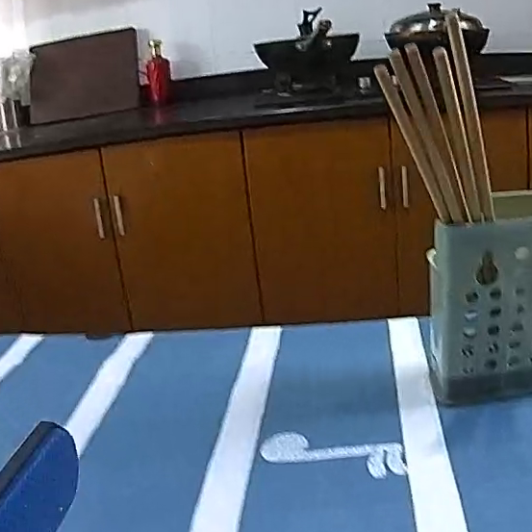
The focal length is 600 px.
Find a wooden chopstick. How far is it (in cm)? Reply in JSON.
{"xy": [382, 72], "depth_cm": 31.9}
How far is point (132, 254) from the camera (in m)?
1.58
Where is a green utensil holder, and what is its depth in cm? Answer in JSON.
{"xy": [516, 285], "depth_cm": 40.3}
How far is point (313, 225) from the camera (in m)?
1.58
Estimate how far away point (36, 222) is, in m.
1.54
